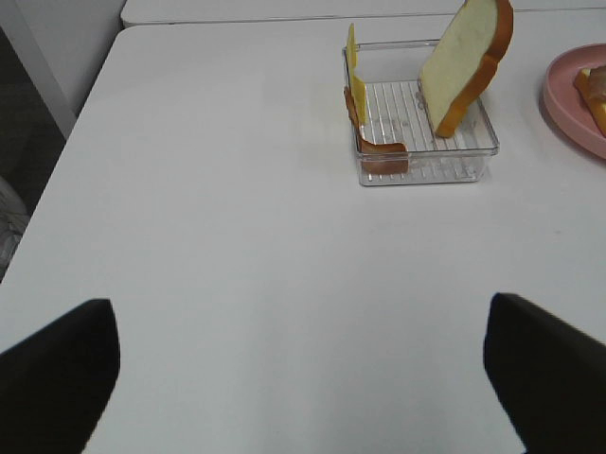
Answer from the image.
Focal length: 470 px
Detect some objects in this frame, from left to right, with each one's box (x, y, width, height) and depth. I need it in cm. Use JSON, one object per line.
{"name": "yellow cheese slice", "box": [347, 24, 18, 100], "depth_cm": 51.2}
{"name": "bread slice", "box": [420, 0, 93, 137], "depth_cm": 47.4}
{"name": "pink plate", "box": [543, 44, 63, 115], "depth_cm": 54.1}
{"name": "bread slice", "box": [574, 68, 32, 68], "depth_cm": 51.3}

